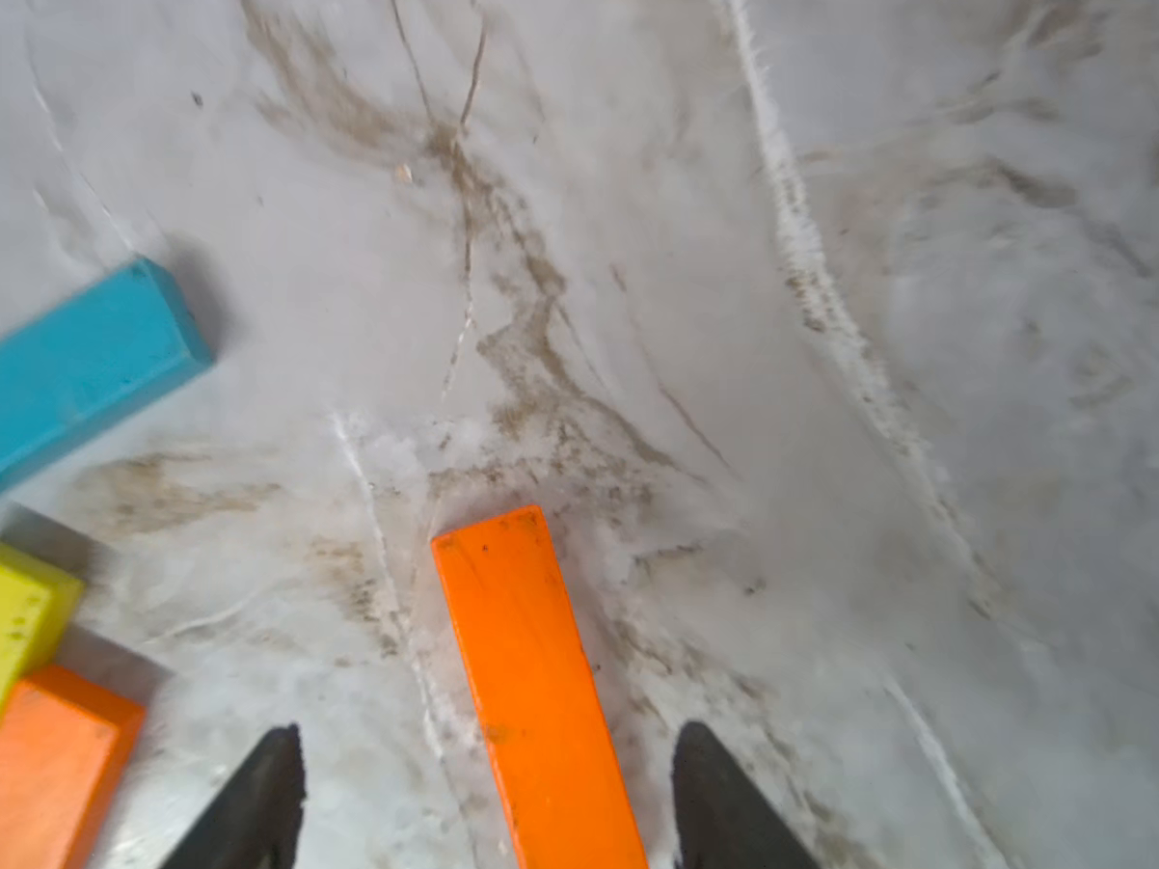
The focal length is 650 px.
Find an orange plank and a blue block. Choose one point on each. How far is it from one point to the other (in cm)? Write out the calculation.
Orange plank: at (583, 865), depth ≈ 15.0 cm
Blue block: at (75, 370), depth ≈ 16.8 cm
Difference across the image ≈ 16.8 cm
Depth difference = 16.8 - 15.0 = 1.8 cm
Straight-line distance = √(difference across the image² + depth difference²) = √(16.8² + 1.8²) = 16.9 cm
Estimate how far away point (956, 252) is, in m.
0.18
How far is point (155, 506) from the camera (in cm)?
17.8
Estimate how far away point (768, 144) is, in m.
0.18
